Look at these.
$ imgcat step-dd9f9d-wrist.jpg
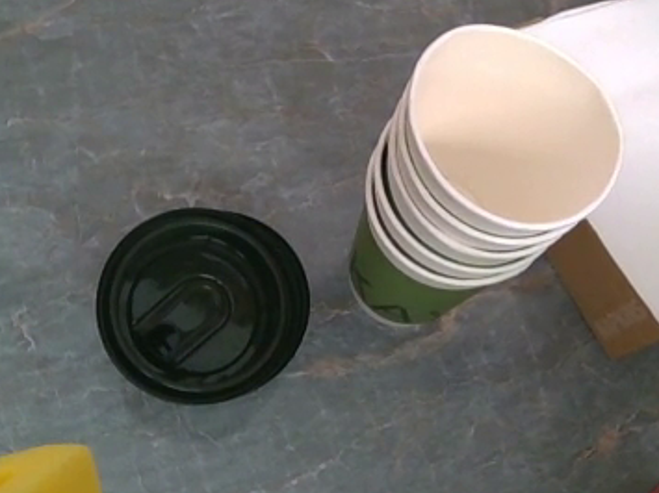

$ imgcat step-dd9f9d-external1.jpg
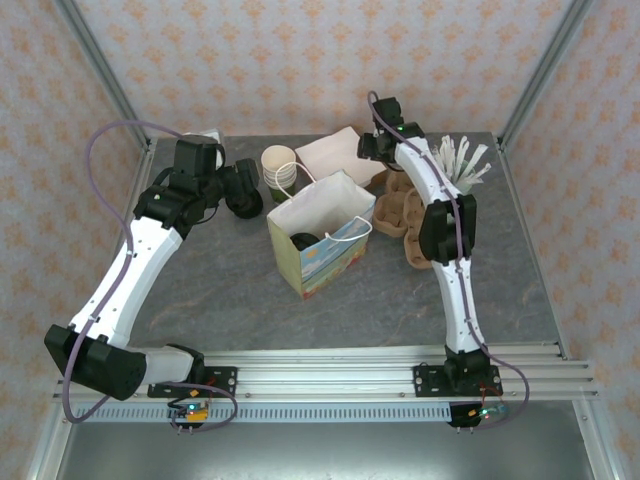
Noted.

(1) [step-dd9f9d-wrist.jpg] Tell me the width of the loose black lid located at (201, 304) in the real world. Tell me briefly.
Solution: 3.8in
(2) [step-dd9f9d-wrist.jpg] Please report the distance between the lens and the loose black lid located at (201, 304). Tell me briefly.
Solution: Roughly 13.5in from the viewpoint.
